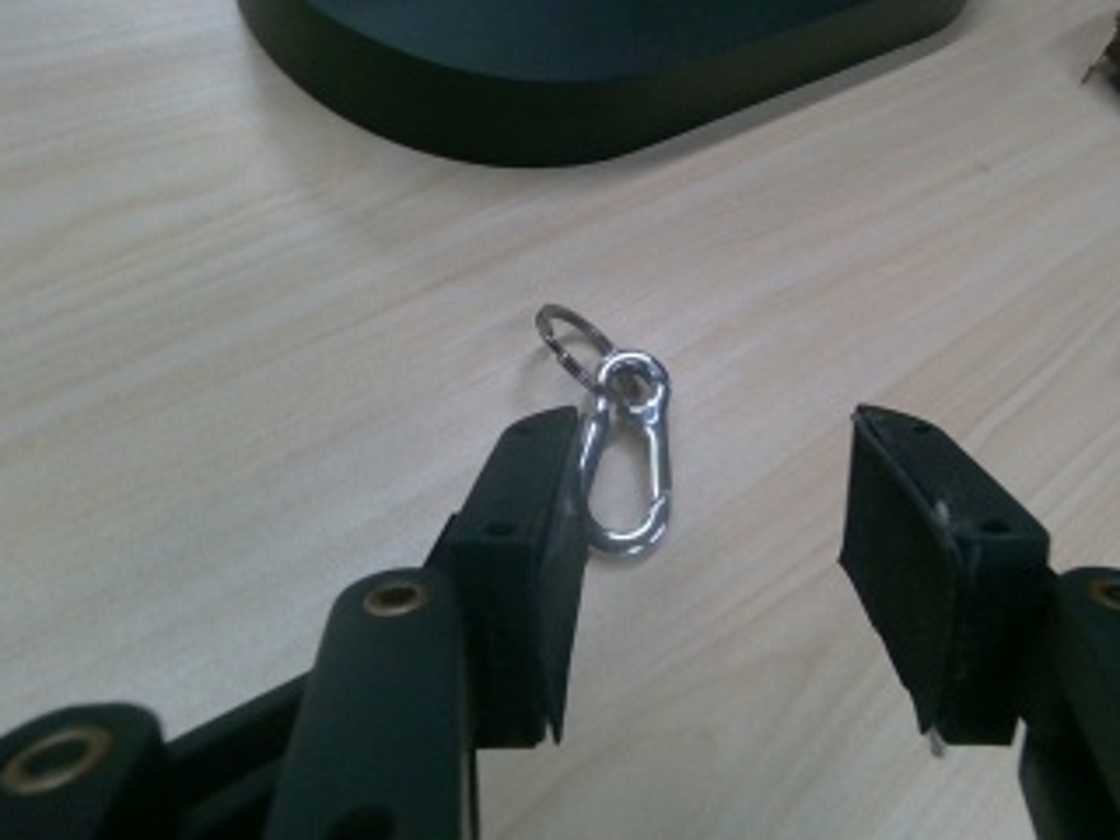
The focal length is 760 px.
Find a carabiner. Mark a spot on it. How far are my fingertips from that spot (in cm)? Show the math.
Where the fingertips would meet: pixel (709, 470), depth ≈ 11.4 cm
Carabiner: pixel (642, 404), depth ≈ 17.8 cm
Forward = object depth - fingertip depth = 17.8 - 11.4 = 6.4 cm
Right of the fingertips ≈ -1.0 cm
Down from the fingertips ≈ -1.1 cm
Total distance = sqrt(forward^2 + right^2 + down^2) = sqrt(6.4^2 + (-1.0)^2 + (-1.1)^2) = 6.6 cm
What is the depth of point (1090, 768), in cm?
6.7
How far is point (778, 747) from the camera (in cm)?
15.6
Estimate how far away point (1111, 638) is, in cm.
6.4
